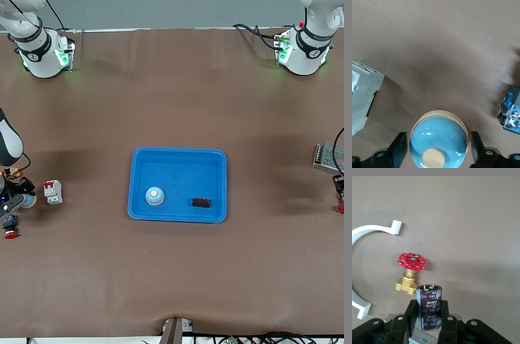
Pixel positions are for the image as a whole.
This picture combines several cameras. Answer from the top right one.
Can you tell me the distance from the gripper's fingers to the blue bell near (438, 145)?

Around 37 millimetres

